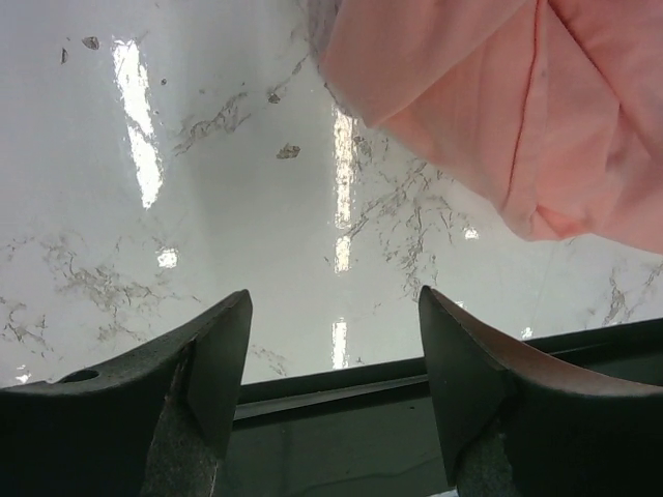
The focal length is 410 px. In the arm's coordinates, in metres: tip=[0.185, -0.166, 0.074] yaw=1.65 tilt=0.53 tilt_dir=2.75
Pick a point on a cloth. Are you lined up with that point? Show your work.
Cloth: pixel (530, 97)
Going straight down, the gripper lands at: (300, 235)
Offset right in the picture ≈ 0.085 m
Offset up in the picture ≈ 0.069 m
Picture right, in the arm's axes = (cos(yaw), sin(yaw)) = (cos(1.65), sin(1.65)) = (-0.079, 0.997)
Picture up, in the arm's axes = (-sin(yaw), cos(yaw)) = (-0.997, -0.079)
Move = offset right · picture right + offset up · picture up = 0.085 · (-0.079, 0.997) + 0.069 · (-0.997, -0.079) = (-0.076, 0.079) m
New position = tip + move = (0.185, -0.166) + (-0.076, 0.079) = (0.109, -0.087) m
Length of the move = √((-0.076)² + 0.079²) = 0.110 m
Lined up (within 0.02 m)? 0.110 ≥ 0.02, so no
